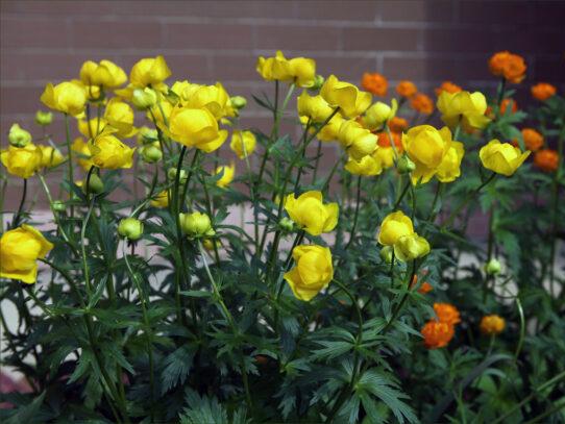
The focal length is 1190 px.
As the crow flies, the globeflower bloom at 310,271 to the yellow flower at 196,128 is 0.14 meters.
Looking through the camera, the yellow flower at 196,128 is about 0.91 meters away.
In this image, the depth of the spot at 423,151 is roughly 0.99 meters.
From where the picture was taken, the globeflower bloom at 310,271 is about 0.91 meters away.
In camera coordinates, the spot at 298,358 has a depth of 1.04 meters.
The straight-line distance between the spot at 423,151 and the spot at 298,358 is 0.21 meters.
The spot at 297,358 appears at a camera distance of 1.05 meters.
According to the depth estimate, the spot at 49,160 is 1.14 meters from the camera.
